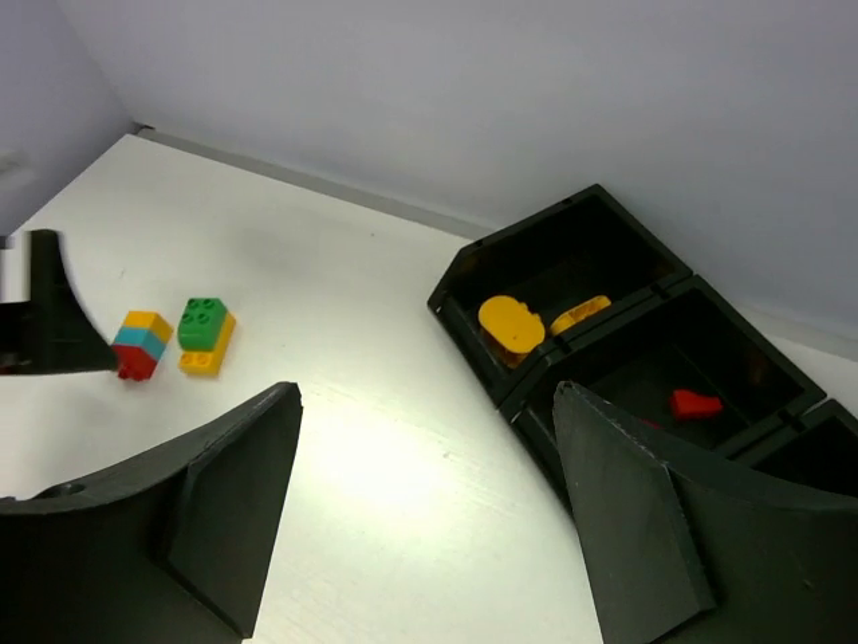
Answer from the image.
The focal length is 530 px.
(1) Sorting the red lego at (689, 405) and the square green plastic brick at (204, 315) by pixel x in descending order, which comes first, the square green plastic brick at (204, 315) or the red lego at (689, 405)?
Solution: the red lego
(2) If a printed copy of the photo were rotated by 180 degrees once, where would the red lego at (689, 405) be, right or left?
Solution: left
(3) Is the long black plastic tray at (582, 248) farther from the right or left edge of the photo?
Solution: left
